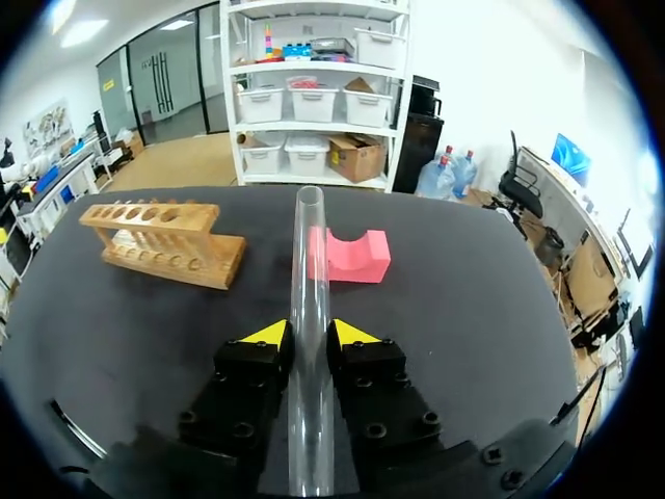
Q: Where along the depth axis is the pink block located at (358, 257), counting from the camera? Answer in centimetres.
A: I'd say 22.3 centimetres.
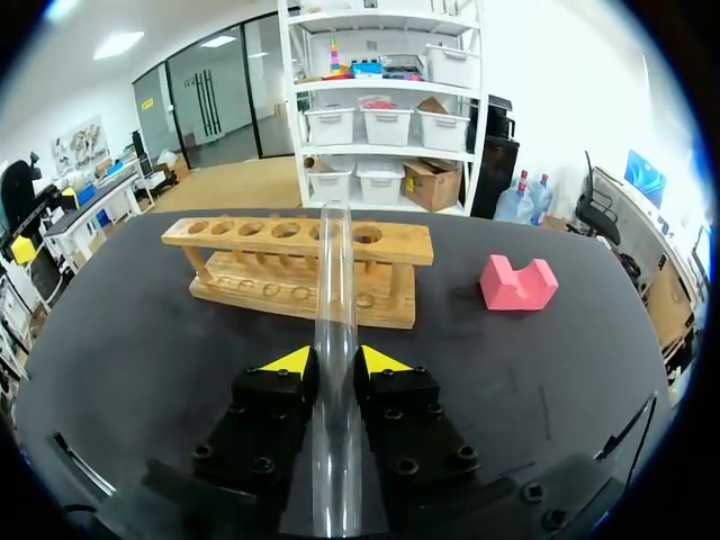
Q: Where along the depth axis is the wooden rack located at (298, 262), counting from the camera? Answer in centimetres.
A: I'd say 24.7 centimetres.
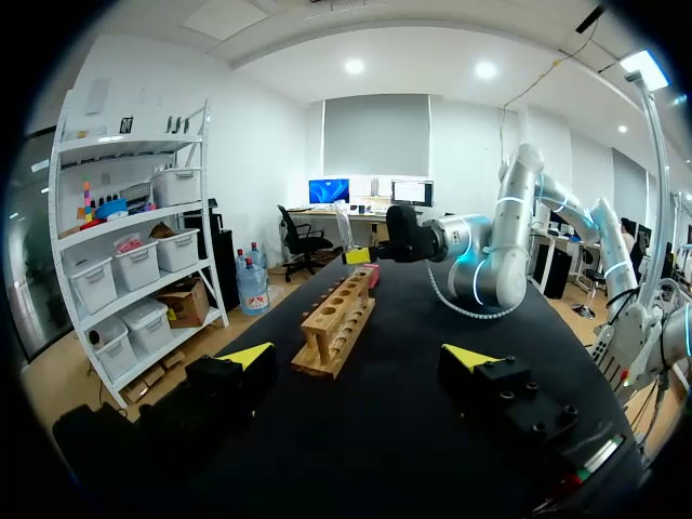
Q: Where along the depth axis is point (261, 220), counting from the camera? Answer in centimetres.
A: I'd say 254.2 centimetres.
